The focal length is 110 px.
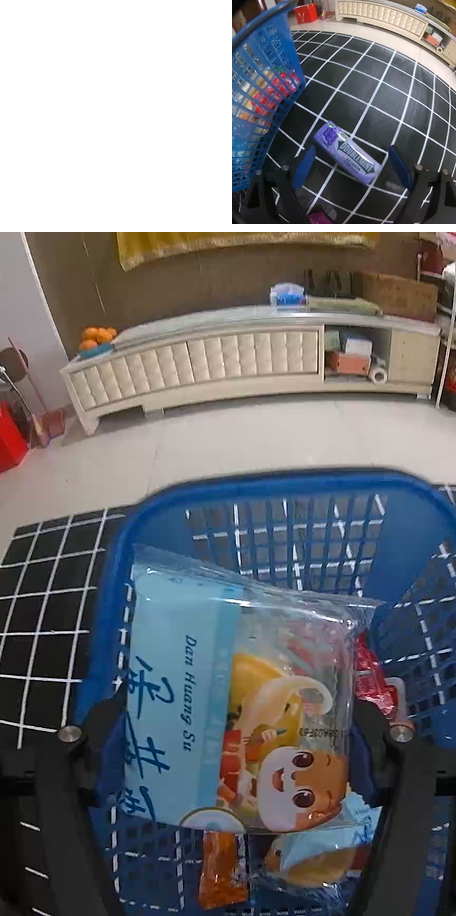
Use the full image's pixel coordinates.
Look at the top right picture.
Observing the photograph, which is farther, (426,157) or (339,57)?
(339,57)

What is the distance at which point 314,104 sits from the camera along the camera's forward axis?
5.63 inches

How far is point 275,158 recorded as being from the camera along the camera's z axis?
11.9 cm

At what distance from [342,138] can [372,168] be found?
0.144ft

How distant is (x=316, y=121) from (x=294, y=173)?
79 millimetres

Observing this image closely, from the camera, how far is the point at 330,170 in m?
0.11

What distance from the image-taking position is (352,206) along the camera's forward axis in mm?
91

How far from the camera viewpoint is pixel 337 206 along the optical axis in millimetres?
92

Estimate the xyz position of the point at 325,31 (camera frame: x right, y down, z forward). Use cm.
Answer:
(-5.3, -21.5, 22.0)

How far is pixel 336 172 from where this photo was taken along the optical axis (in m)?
0.11

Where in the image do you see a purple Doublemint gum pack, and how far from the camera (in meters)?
(347, 153), 0.099 meters

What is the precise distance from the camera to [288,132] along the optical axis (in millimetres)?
131

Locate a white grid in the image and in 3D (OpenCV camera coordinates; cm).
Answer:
(385, 86), at (6.2, -3.9, 14.7)

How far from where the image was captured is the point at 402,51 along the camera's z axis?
2.566 feet

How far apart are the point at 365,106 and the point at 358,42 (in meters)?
0.15

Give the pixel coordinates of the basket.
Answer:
(248,96)

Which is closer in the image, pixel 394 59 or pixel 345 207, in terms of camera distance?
pixel 345 207

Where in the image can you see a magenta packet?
(318,218)

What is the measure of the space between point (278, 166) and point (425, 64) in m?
1.20

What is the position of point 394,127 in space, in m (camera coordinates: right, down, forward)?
(0.065, 0.020, 0.124)
